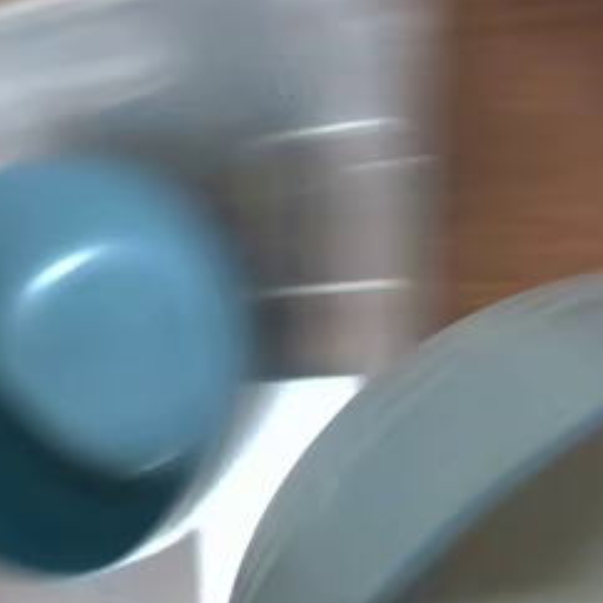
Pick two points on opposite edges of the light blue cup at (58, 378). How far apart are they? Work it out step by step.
Real size ≈ 16.2 cm
Edge pixels: (7, 558), (120, 163)
Size in the image = sqrt((120 - 7)^2 + (558 - 163)^2) = 411 px
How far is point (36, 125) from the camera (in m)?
0.349
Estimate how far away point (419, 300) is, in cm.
35.8
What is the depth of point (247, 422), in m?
0.380
